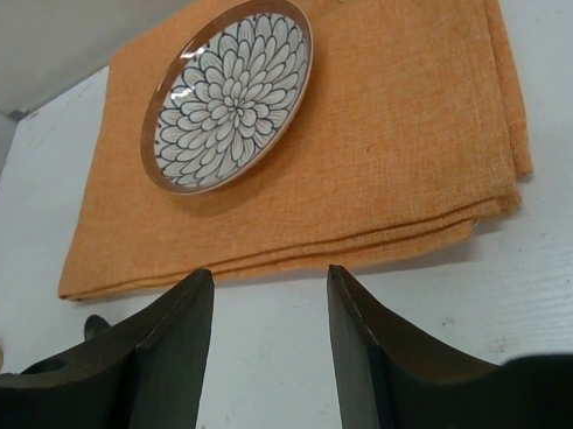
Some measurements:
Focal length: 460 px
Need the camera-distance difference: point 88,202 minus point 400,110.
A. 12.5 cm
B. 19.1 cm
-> B
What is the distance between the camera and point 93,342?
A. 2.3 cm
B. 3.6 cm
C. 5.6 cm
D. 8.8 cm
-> D
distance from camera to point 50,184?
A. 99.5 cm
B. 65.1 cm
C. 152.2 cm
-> B
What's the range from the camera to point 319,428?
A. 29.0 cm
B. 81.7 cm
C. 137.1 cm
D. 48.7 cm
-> A
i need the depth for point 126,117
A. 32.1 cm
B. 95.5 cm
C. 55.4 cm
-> C
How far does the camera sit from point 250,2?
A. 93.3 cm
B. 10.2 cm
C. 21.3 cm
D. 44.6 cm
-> D
